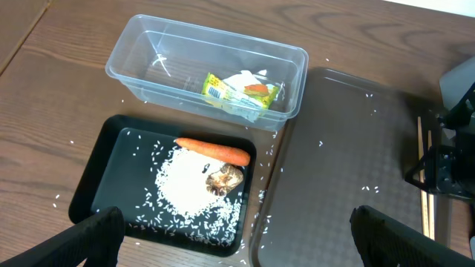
- Relative to the gripper, how far over to the left or right is the black tray at (117, 175) in inches? Roughly is fine. Tell me briefly.
- My estimate is 8 inches to the left.
- Operator question: is the carrot at (231, 155) to the gripper's left in this view? True or false?
- True.
- How much further along its pointing direction must the tool tip go to reach the level of the carrot at (231, 155) in inches? Roughly is fine. Tell me briefly.
- 11 inches forward.
- Distance from the jaw tips to the black tray at (117, 175) along the approach axis in inches? Roughly is fine. Tell me briefly.
- That'd be 11 inches.
